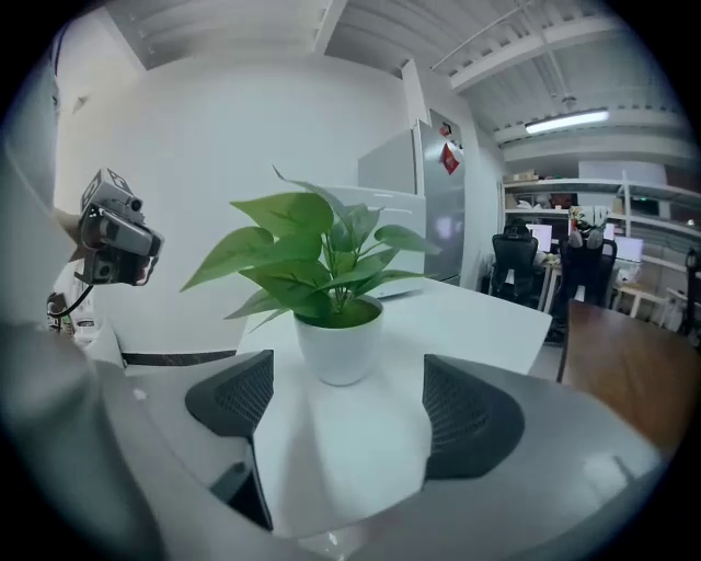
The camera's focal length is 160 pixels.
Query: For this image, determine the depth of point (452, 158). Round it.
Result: Depth: 74cm.
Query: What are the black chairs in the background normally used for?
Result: Sitting at a desk
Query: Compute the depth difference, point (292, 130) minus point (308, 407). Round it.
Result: It's 78cm deeper.
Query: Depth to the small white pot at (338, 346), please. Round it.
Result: The camera is 14cm from the small white pot at (338, 346).
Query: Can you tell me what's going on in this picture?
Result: A leafy potted plant stands on a white table, between the two dark-padded jaws of a gripper. Behind it is a bright room with a tall fridge-like cabinet, and on the right there are office chairs, monitors and shelves. A wide fisheye lens makes everything look curved.
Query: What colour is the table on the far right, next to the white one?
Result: Brown
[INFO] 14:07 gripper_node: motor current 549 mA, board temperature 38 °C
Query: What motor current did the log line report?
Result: The log reported a motor current of 549 mA.
